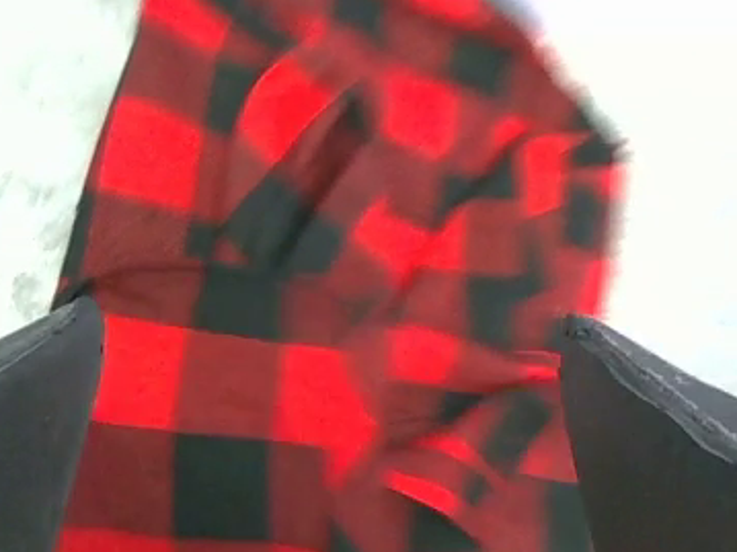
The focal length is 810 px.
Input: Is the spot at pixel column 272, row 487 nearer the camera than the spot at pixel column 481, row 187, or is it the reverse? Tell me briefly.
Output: Looks like the spot at pixel column 272, row 487.
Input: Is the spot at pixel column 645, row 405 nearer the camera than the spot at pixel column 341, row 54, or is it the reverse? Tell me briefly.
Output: Looks like the spot at pixel column 645, row 405.
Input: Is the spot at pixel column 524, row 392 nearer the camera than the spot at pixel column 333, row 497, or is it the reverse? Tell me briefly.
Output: Looks like the spot at pixel column 333, row 497.
